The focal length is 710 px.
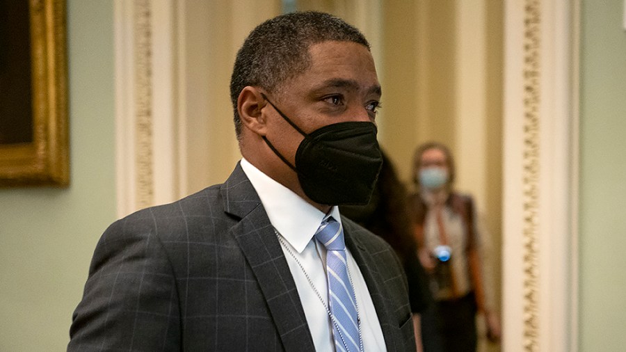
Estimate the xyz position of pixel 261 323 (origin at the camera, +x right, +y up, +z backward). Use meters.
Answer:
(-0.10, -0.28, -1.35)

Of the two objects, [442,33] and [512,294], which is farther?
[442,33]

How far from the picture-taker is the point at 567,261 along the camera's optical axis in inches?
107

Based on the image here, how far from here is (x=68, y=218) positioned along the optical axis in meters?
3.38

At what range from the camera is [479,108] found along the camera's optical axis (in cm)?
546

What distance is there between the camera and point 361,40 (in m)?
1.59

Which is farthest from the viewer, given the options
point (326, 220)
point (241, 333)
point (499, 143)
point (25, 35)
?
point (499, 143)

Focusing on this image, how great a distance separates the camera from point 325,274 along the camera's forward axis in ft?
4.98

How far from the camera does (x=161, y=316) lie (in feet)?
4.22

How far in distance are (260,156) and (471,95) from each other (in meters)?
4.19

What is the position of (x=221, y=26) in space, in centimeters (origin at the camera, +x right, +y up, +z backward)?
(-47, 76, -363)

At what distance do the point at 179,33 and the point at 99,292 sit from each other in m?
2.17

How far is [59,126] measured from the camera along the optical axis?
330 cm

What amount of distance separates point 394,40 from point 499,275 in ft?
7.06

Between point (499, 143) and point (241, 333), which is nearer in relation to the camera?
point (241, 333)

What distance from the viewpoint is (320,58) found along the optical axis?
1.52m

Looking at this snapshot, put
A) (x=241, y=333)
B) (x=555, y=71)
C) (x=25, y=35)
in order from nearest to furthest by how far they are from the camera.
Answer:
1. (x=241, y=333)
2. (x=555, y=71)
3. (x=25, y=35)

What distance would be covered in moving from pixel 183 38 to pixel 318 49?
189 cm

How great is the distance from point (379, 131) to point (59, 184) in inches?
130

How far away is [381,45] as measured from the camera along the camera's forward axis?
602 centimetres

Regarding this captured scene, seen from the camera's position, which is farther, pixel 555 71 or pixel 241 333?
pixel 555 71

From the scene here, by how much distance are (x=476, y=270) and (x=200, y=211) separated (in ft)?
10.1

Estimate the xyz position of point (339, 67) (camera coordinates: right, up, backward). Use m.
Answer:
(0.06, 0.23, -1.51)
